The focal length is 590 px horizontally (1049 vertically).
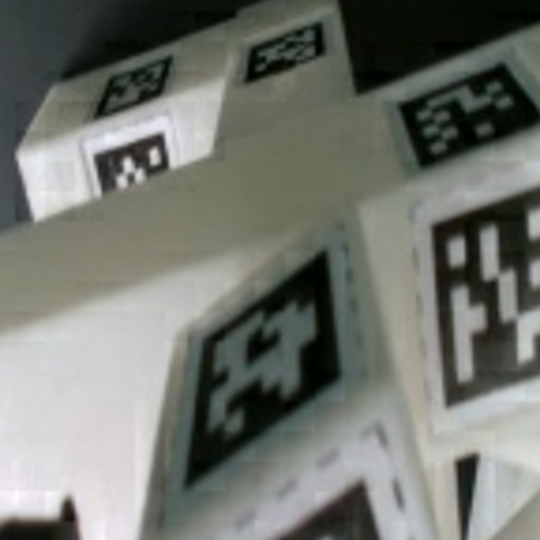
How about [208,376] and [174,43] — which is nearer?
[208,376]

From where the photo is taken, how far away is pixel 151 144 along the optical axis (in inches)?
6.36

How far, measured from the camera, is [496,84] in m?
0.102

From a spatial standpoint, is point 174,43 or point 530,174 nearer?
point 530,174

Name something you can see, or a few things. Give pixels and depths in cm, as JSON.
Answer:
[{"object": "chair", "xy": [316, 283], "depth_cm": 7.6}]

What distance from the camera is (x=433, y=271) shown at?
0.307ft

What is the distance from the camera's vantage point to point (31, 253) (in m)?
0.109

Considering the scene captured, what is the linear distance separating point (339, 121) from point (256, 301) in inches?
1.43

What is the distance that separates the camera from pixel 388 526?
0.060m

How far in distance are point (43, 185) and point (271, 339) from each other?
0.111m

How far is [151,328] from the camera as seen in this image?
0.311 feet

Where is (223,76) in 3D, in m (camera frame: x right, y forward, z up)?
(-0.013, 0.158, 0.029)

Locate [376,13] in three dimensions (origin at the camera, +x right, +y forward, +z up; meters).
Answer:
(0.033, 0.180, 0.044)

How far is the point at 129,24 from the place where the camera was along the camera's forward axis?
184 millimetres

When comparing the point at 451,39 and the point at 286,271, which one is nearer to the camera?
the point at 286,271

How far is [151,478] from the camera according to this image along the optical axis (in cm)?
6.9

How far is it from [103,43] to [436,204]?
0.416ft

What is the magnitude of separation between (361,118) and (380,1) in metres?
0.080
